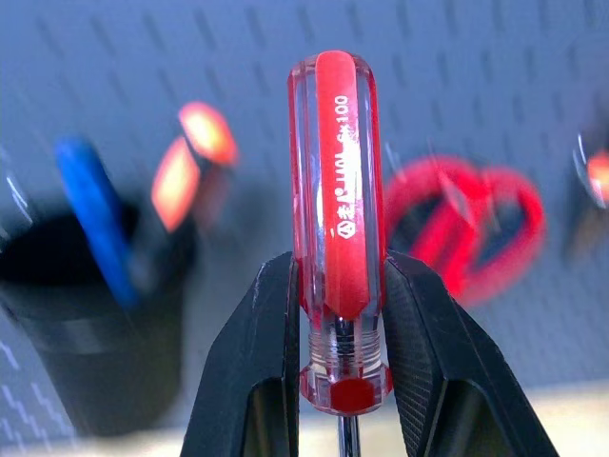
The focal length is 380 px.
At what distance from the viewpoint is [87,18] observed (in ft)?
0.616

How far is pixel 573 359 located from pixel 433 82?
12.66 inches

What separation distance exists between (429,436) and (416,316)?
0.068 ft

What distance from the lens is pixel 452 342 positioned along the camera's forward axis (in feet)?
0.213

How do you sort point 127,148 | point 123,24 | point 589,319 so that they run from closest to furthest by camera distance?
point 123,24 < point 127,148 < point 589,319

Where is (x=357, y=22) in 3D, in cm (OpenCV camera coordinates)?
(2.9, -11.0, 19.7)

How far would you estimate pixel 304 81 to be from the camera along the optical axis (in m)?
0.091

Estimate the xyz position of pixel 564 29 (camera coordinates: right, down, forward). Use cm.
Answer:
(14.7, -11.3, 20.7)

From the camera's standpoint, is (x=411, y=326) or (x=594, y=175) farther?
(x=594, y=175)

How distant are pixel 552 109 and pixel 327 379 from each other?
0.763ft

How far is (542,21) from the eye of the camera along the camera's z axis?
20.4 cm

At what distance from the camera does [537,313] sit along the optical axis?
0.326 meters

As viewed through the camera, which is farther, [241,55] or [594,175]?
[594,175]

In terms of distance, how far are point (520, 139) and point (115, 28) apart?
24.5 cm

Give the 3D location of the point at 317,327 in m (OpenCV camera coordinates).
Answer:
(0.004, 0.023, 0.089)

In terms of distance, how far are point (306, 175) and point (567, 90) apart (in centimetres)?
22.1

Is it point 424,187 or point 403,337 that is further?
point 424,187

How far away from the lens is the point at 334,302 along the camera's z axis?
0.087 meters

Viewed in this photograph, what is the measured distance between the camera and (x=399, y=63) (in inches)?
8.26

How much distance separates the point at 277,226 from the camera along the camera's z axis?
0.825 feet

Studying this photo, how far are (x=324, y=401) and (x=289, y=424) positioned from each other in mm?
31

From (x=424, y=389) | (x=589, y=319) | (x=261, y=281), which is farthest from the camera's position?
(x=589, y=319)

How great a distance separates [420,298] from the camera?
0.243 ft
